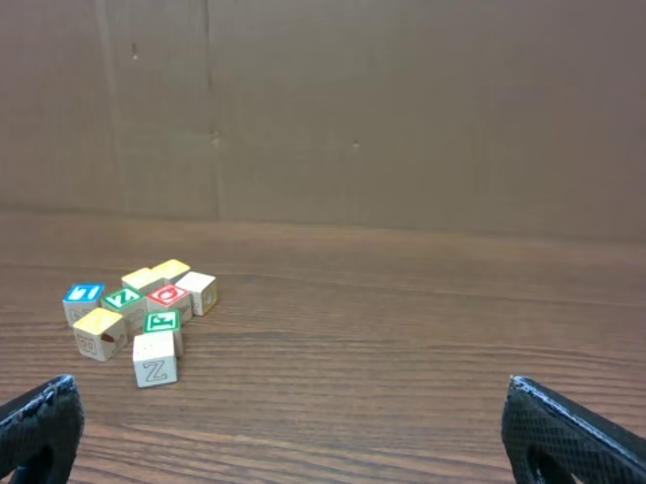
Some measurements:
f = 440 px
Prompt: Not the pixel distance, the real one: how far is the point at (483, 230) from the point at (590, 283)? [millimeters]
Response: Best guess: 150 millimeters.

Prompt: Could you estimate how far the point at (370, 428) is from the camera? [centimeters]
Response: The camera is 31.7 centimeters from the point at (370, 428).

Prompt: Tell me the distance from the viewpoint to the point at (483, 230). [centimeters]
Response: It's about 63.2 centimeters away.

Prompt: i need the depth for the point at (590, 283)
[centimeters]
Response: Depth: 52.1 centimeters.

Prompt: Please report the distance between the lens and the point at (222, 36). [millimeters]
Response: I'd say 538 millimeters.

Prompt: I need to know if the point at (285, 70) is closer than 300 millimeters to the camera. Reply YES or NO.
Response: NO

